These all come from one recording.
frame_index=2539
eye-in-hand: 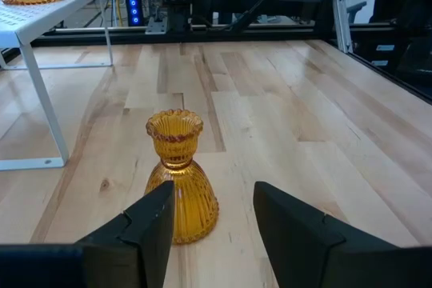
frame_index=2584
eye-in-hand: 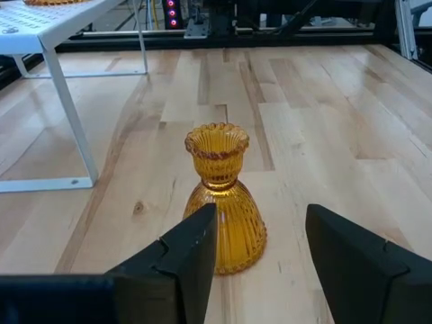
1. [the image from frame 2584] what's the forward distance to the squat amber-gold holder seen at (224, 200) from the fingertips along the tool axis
Estimated 2.7 inches.
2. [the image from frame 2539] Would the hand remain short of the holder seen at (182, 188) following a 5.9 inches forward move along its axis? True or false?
False.
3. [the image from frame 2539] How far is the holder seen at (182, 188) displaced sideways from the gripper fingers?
Approximately 0.7 inches to the left.
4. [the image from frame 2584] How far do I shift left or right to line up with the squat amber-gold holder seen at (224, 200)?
Around 0.7 inches to the left.
